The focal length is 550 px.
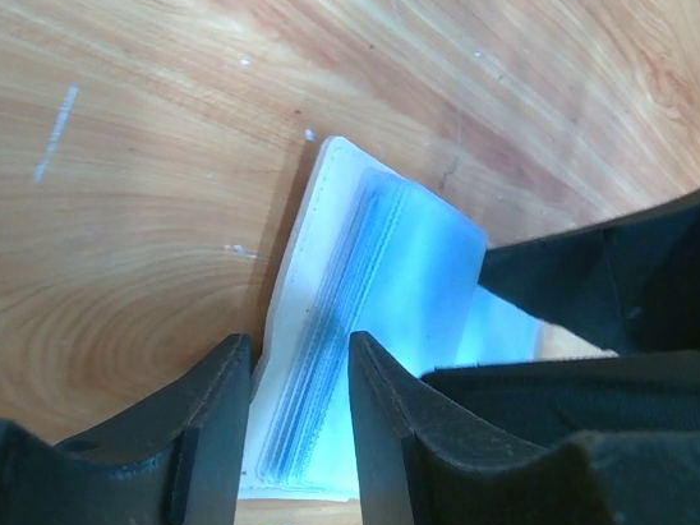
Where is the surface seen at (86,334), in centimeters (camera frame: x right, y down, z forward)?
(-6.0, 1.6, 12.1)

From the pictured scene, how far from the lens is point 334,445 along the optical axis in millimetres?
164

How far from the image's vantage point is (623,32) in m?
0.301

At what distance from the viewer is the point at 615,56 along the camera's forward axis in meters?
0.297

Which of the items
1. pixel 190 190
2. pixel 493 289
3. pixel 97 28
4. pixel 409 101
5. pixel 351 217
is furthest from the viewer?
pixel 493 289

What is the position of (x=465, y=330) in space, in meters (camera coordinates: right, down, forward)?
(0.044, 0.026, 0.219)

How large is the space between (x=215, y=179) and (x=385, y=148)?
65mm

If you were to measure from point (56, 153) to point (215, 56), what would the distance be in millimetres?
47

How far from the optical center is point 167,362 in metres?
0.136

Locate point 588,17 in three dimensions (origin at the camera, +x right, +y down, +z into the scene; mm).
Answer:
(112, -116, 272)

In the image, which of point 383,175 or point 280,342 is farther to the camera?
point 383,175

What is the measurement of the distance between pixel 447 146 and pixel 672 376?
117 millimetres

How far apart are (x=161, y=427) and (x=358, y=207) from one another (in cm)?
10.3

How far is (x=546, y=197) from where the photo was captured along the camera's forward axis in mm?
262

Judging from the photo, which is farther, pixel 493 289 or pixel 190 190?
pixel 493 289

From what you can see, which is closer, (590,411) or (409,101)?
(590,411)

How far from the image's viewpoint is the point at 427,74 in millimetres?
194

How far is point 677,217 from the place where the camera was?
0.188 meters

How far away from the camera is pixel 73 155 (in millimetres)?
115

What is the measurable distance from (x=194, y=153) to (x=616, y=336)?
164 millimetres

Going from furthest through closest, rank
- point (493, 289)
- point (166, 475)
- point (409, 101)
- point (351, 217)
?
point (493, 289), point (409, 101), point (351, 217), point (166, 475)

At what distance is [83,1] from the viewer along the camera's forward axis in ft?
0.370
